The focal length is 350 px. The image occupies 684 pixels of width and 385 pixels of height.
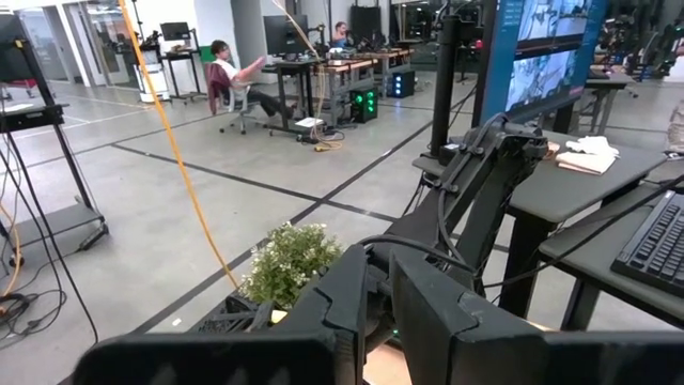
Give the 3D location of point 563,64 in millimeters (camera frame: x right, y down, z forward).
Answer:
(659, -394, 1030)

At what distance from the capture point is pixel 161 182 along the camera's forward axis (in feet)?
11.267

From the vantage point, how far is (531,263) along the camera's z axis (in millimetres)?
826

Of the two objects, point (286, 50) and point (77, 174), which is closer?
point (77, 174)

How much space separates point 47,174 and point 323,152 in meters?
2.918

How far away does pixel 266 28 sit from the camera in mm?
4090

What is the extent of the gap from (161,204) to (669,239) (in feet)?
10.663

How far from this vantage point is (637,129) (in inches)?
146.57

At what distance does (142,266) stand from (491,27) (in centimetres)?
240.8

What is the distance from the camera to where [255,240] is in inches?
98.35

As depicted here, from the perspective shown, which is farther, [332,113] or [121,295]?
[332,113]

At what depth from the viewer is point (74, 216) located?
2.652m

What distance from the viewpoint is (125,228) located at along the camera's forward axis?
2.709 metres

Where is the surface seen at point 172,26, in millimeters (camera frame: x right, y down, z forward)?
(-3031, -2983, 6027)

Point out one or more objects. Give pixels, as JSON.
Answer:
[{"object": "seated person", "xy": [230, 75]}]

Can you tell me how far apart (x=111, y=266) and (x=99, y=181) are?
1.682 metres

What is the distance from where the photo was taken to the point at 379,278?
350 millimetres
